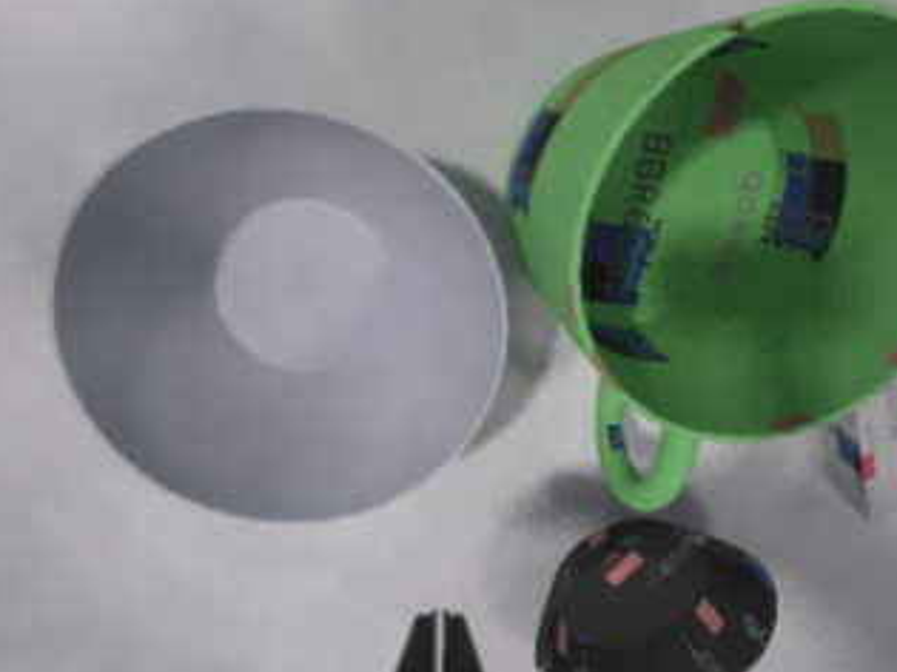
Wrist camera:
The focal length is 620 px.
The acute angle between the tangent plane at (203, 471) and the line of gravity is 23°.
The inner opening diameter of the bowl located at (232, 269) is 0.115 m.
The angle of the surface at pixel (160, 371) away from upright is 31°.
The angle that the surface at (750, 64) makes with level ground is 88°.
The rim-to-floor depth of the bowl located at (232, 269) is 0.049 m.
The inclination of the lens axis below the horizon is 68°.
